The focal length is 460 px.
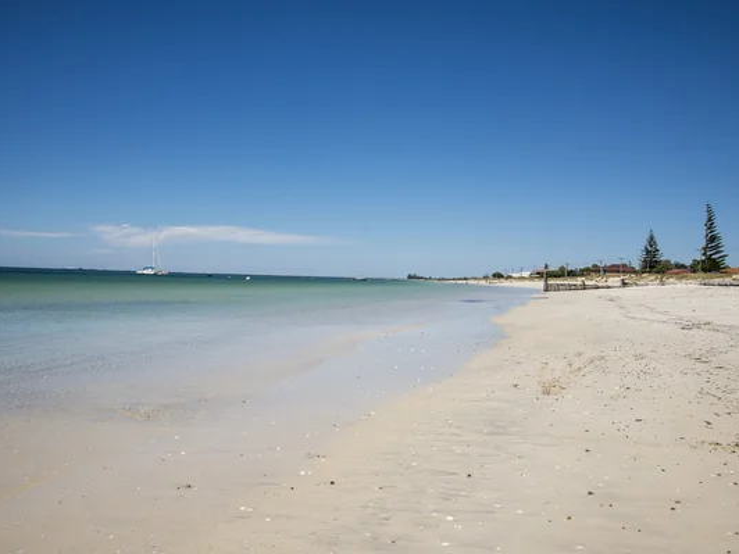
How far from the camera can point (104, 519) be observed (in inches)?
181

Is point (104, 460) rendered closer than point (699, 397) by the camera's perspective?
Yes

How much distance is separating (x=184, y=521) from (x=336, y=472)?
186cm

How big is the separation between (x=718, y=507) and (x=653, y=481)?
0.70m

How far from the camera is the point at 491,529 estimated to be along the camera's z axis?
4377 mm

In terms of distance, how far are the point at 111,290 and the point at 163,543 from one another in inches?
2420

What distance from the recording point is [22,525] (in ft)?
14.7

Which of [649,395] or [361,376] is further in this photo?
[361,376]

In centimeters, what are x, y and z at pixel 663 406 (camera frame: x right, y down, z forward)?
(529, 233, 824)

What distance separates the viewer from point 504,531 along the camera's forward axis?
14.3 feet

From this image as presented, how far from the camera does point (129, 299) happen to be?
1676 inches

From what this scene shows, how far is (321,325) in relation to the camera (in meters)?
24.5

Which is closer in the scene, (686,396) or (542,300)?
(686,396)

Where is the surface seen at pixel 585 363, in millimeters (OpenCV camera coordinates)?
(5935, 2375, 12587)

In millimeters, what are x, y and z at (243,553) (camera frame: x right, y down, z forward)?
(-1110, 2445, 4049)

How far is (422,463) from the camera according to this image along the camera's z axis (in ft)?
19.8

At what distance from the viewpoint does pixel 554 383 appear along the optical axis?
10283 mm

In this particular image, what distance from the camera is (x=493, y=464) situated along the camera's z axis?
5912mm

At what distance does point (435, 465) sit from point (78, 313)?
2853 cm

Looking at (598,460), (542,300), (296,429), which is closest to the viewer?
(598,460)

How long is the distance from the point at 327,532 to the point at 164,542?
149 centimetres

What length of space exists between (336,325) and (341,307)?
1480 cm

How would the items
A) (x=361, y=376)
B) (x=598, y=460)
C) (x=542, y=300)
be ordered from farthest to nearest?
(x=542, y=300)
(x=361, y=376)
(x=598, y=460)
